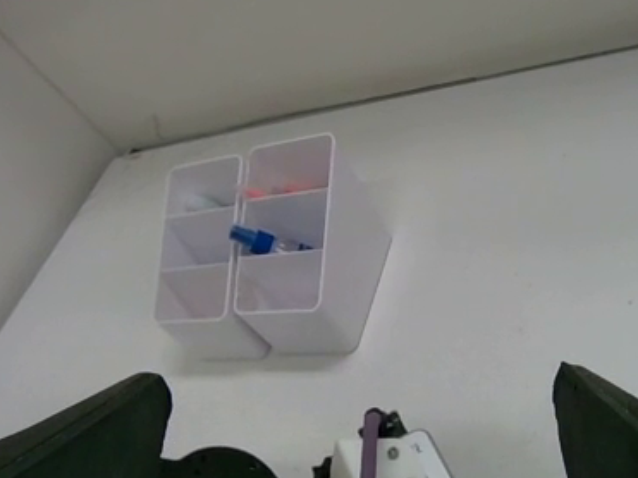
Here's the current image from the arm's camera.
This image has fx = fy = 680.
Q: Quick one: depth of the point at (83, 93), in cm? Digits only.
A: 108.9
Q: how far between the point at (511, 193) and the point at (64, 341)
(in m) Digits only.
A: 0.565
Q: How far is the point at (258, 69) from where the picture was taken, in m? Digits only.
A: 0.926
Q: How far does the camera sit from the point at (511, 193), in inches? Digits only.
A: 25.3
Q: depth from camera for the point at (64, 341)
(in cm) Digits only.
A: 85.4
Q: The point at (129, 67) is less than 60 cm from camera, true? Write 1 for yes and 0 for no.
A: 0
